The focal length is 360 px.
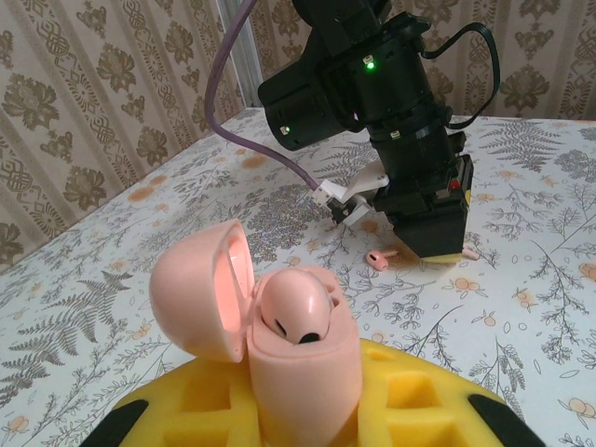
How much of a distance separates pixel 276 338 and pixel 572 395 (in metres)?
0.266

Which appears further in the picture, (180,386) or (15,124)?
(15,124)

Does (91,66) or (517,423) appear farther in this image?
(91,66)

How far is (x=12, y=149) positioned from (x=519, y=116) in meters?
0.760

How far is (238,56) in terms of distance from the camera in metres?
0.776

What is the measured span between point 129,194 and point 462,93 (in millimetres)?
578

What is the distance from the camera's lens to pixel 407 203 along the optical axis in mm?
283

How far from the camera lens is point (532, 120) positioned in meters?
0.528

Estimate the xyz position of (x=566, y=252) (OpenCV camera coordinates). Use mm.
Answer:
(241, 26, 326)

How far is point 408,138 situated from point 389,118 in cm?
2.1

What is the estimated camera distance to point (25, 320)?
0.380 m

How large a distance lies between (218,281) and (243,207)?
0.426m

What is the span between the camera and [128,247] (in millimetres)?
455

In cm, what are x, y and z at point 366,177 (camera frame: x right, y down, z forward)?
(5.9, -4.2, 32.8)

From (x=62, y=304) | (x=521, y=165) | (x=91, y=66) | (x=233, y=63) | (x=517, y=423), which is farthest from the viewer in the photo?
(x=233, y=63)

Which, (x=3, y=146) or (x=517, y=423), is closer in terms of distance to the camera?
(x=517, y=423)

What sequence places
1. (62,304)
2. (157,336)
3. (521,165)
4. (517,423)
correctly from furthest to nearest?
(521,165) → (62,304) → (157,336) → (517,423)

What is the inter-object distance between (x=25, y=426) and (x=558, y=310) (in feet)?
1.410

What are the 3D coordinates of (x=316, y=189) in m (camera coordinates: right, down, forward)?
(0.014, -0.033, 0.343)

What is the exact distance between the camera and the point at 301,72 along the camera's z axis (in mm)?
280

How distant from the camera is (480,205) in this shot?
39.9 cm

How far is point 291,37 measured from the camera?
72.4cm

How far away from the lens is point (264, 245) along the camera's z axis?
1.347 feet
